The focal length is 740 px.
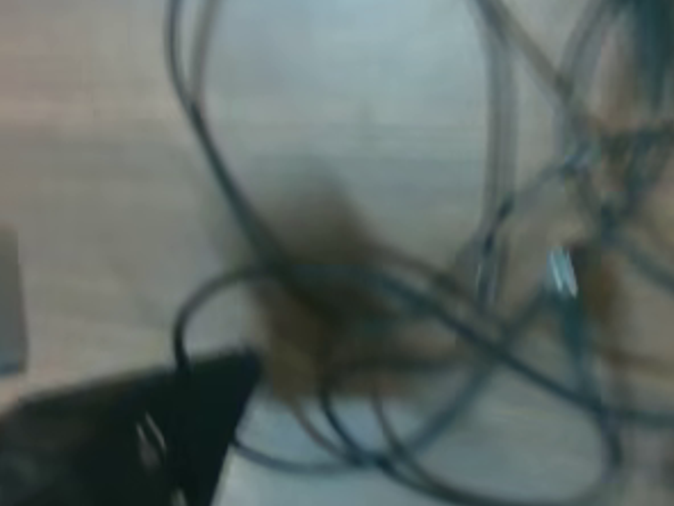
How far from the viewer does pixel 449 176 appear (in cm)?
21.9

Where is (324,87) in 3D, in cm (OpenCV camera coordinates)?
(-0.3, -5.2, 23.7)

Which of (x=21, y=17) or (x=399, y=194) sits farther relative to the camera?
(x=21, y=17)

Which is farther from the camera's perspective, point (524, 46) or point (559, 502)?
point (559, 502)

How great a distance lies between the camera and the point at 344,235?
24.8 cm

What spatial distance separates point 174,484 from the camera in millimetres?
243

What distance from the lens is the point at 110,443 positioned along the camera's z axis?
220 millimetres

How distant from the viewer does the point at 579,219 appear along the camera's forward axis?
0.651ft

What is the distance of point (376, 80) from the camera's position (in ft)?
0.737

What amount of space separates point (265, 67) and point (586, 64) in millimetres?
109

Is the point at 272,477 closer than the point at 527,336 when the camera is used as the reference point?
No

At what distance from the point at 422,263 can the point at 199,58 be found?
0.107 metres

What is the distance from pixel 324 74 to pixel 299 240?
0.193 feet

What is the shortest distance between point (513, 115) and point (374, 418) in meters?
0.121

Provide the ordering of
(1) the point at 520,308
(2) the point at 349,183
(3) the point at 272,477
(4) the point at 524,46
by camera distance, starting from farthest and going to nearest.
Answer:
(3) the point at 272,477, (2) the point at 349,183, (1) the point at 520,308, (4) the point at 524,46

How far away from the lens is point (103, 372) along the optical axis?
35.3 cm

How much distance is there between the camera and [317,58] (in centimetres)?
23.5

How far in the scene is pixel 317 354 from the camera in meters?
0.272

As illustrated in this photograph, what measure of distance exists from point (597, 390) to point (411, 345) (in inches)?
2.51

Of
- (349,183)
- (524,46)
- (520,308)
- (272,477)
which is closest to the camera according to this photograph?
(524,46)

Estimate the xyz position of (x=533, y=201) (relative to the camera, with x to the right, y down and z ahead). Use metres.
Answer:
(0.056, -0.015, 0.205)

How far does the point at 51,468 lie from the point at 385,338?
0.345 feet

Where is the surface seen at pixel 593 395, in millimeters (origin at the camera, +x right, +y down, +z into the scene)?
(76, 42, 211)
